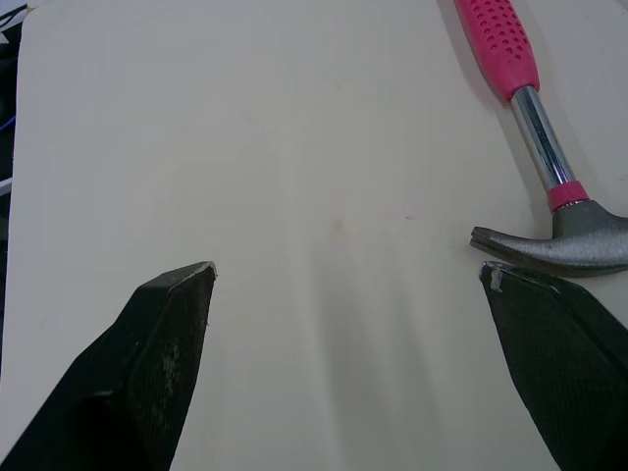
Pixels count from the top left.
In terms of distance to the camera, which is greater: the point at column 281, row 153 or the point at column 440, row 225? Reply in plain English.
That's the point at column 281, row 153.
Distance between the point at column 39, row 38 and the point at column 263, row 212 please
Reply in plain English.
~26.6 cm
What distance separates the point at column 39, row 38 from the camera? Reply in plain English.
About 30.3 cm.
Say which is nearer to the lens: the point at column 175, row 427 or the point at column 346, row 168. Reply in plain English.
The point at column 175, row 427 is nearer the lens.
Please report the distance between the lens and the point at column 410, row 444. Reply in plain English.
It's roughly 14.5 cm from the lens.
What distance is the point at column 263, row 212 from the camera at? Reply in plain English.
The camera is 19.4 cm from the point at column 263, row 212.
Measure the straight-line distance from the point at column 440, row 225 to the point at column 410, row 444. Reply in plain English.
I get 8.8 cm.
